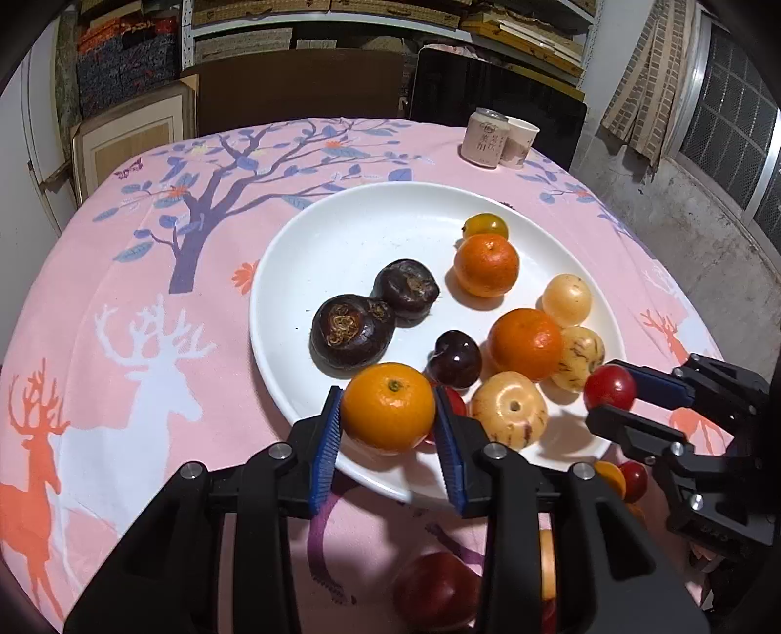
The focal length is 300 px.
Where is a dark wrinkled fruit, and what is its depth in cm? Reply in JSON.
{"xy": [354, 328], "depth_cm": 15.4}
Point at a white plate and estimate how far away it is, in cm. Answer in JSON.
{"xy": [332, 249], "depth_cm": 21.4}
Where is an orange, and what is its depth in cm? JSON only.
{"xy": [486, 265], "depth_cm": 18.6}
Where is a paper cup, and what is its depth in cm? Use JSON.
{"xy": [522, 130], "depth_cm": 37.5}
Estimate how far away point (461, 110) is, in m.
1.01
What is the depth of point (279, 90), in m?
0.84
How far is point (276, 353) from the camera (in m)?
0.14
